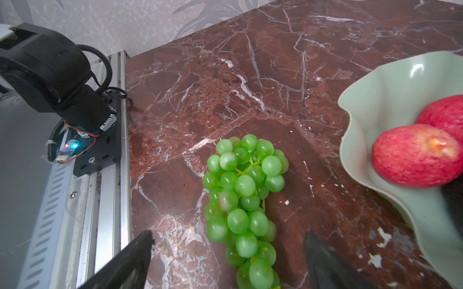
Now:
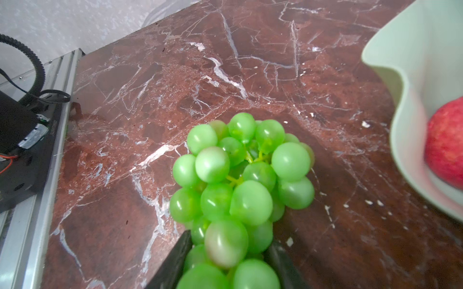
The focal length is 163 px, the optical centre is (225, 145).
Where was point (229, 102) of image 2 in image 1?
[252, 112]
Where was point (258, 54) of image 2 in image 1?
[275, 77]
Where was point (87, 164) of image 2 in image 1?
[149, 146]
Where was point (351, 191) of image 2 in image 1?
[327, 178]
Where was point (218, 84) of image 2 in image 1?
[243, 98]
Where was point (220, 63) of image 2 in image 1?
[245, 81]
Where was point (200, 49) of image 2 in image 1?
[229, 66]
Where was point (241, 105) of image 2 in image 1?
[260, 115]
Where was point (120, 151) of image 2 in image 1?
[173, 139]
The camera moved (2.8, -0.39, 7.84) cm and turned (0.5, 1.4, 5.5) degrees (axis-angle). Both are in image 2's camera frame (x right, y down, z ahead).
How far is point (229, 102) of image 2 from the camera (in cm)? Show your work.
In image 1: (252, 112)
Lens distortion: small
Without the rotation = (252, 112) rotated by (-0.5, -1.4, -5.5) degrees = (245, 111)
Parallax in x = 245 − 229 = 16 px
Pixels from centre = 245 − 225 = 20 px
Depth = (focal length × move right − pixels from centre × move ahead) / parallax = (163 × 2.8 − 20 × 7.84) / 16 = (456.4 − 156.8) / 16 = 299.6 / 16 = 18.7 cm
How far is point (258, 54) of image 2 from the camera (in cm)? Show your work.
In image 1: (275, 77)
Lens distortion: small, but non-square pixels can throw off triangulation
Depth ≈ 23.5 cm
